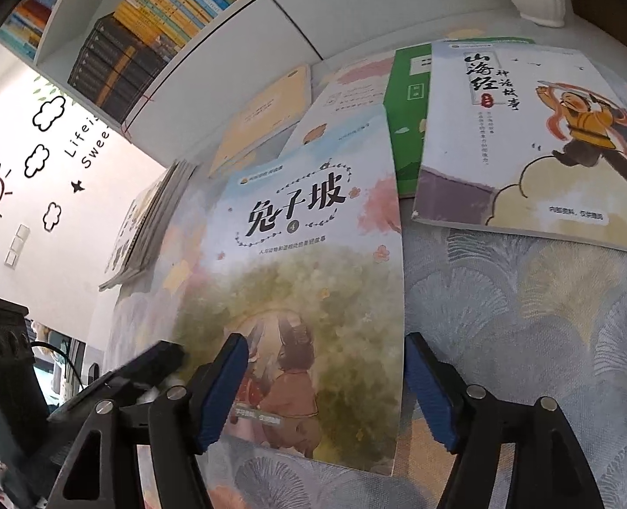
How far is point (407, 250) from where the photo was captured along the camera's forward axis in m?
0.134

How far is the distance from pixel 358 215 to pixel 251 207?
11.0cm

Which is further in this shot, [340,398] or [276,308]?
[276,308]

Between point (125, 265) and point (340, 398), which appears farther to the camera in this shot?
point (125, 265)

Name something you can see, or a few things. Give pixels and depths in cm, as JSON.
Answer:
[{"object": "yellow book", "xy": [266, 112], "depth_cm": 33.8}, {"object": "green book", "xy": [406, 120], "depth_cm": 16.3}]

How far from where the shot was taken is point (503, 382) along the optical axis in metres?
0.080

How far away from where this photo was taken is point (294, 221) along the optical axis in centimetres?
18.4

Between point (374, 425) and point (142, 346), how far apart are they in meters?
0.282

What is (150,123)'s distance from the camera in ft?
1.618

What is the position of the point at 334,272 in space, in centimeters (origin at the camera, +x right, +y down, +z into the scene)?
(1.1, 1.0, 14.7)

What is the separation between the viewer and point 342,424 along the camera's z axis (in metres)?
0.107

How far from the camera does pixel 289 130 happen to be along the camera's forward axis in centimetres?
27.9

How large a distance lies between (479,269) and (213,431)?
126 millimetres

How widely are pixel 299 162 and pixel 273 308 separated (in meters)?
0.123

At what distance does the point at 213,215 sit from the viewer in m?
0.271

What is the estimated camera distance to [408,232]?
138mm

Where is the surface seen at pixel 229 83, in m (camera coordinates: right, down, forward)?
(-0.165, -0.336, 0.429)

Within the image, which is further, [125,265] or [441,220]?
[125,265]
